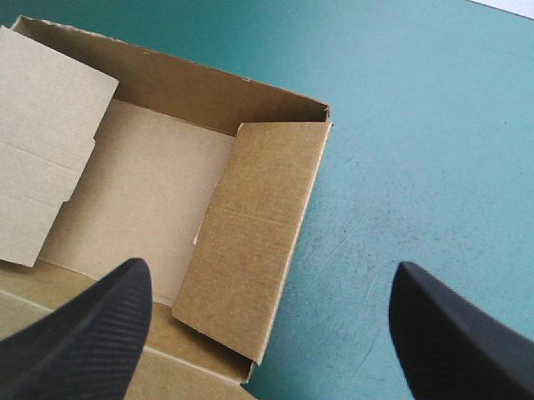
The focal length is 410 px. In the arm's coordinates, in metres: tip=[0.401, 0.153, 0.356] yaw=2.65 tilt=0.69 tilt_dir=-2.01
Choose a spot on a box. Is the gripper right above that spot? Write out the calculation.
Box: pixel (171, 162)
Where the gripper would land: (276, 307)
Offset right in the picture ≈ -0.111 m
Offset up in the picture ≈ 0.145 m
Picture right, in the arm's axes = (cos(yaw), sin(yaw)) = (cos(2.65), sin(2.65)) = (-0.882, 0.472)
Picture up, in the arm's axes = (-sin(yaw), cos(yaw)) = (-0.472, -0.882)
Move = offset right × picture right + offset up × picture up = -0.111 × (-0.882, 0.472) + 0.145 × (-0.472, -0.882) = (0.029, -0.180) m
Goal = tip + move = (0.401, 0.153) + (0.029, -0.180) = (0.430, -0.027) m
Length of the move = √(0.029² + (-0.180)²) = 0.182 m
Lined up (within 0.02 m)? 0.182 ≥ 0.02, so no
